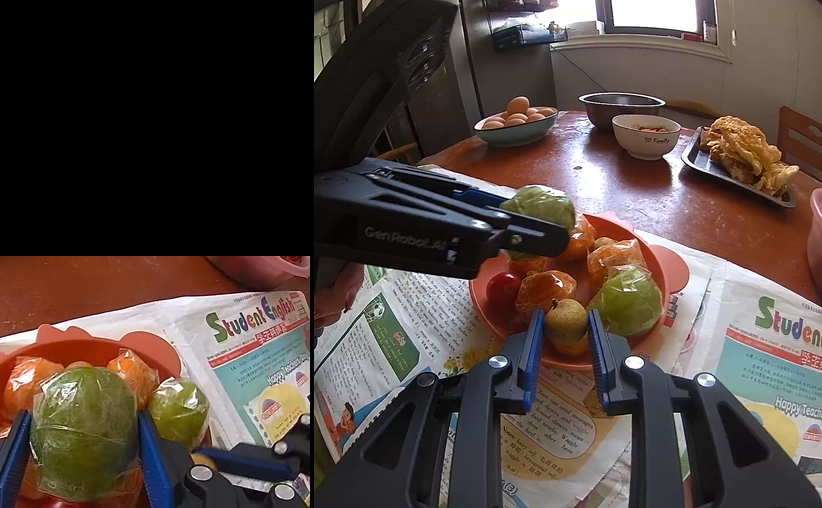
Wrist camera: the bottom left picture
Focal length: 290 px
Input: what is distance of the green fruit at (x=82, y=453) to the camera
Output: Close to 9.6 cm.
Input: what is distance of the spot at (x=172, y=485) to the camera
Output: Close to 8.1 cm.
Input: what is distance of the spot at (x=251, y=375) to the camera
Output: Close to 27.7 cm.
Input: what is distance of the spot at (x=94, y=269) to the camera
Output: Close to 26.0 cm.
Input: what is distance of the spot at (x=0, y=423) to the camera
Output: Close to 14.9 cm.
